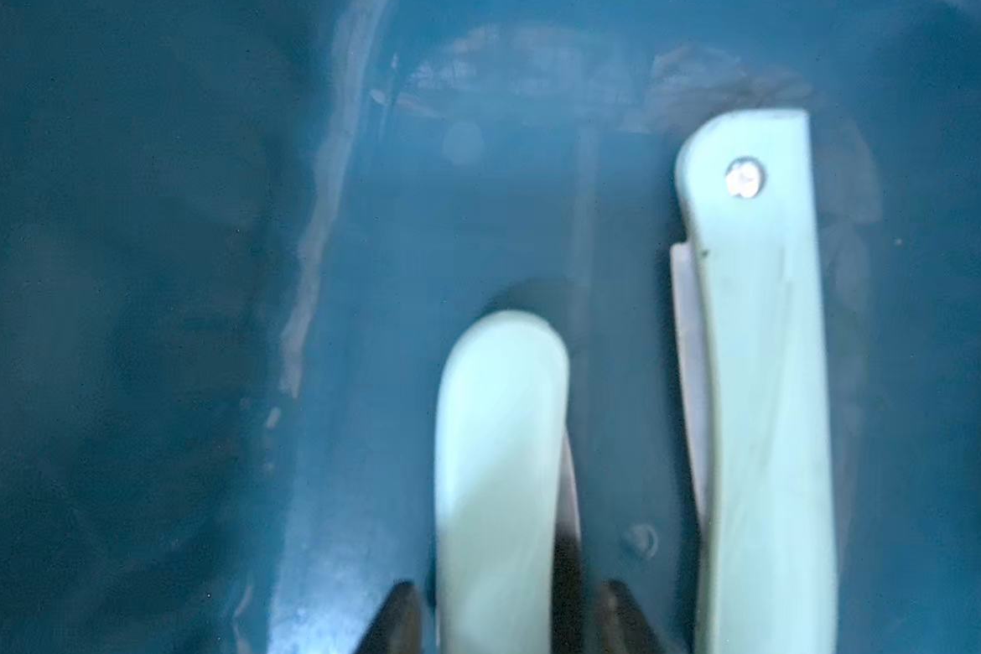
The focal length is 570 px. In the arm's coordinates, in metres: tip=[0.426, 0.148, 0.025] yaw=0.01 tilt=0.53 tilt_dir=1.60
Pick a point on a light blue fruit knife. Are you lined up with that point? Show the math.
Light blue fruit knife: pixel (500, 474)
Spot straight below the gripper: (506, 618)
Gap right in the picture ≈ -0.001 m
Gap up in the picture ≈ 0.024 m
Picture right, in the arm's axes = (cos(yaw), sin(yaw)) = (cos(0.01), sin(0.01)) = (1.000, 0.010)
Picture up, in the arm's axes = (-sin(yaw), cos(yaw)) = (-0.010, 1.000)
Move = gap right × picture right + gap up × picture up = -0.001 × (1.000, 0.010) + 0.024 × (-0.010, 1.000) = (-0.001, 0.024) m
Goal = tip + move = (0.426, 0.148) + (-0.001, 0.024) = (0.425, 0.172) m
Distance to move = √((-0.001)² + 0.024²) = 0.024 m
Lined up (within 0.02 m)? 0.024 ≥ 0.02, so no
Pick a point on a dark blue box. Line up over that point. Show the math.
Dark blue box: pixel (51, 230)
Spot straight below the gripper: (506, 618)
Gap right in the picture ≈ -0.046 m
Gap up in the picture ≈ 0.054 m
Picture right, in the arm's axes = (cos(yaw), sin(yaw)) = (cos(0.01), sin(0.01)) = (1.000, 0.010)
Picture up, in the arm's axes = (-sin(yaw), cos(yaw)) = (-0.010, 1.000)
Move = gap right × picture right + gap up × picture up = -0.046 × (1.000, 0.010) + 0.054 × (-0.010, 1.000) = (-0.047, 0.054) m
Goal = tip + move = (0.426, 0.148) + (-0.047, 0.054) = (0.379, 0.202) m
Distance to move = √((-0.047)² + 0.054²) = 0.072 m
Lined up to begin with (within 0.02 m)? 0.072 ≥ 0.02, so no
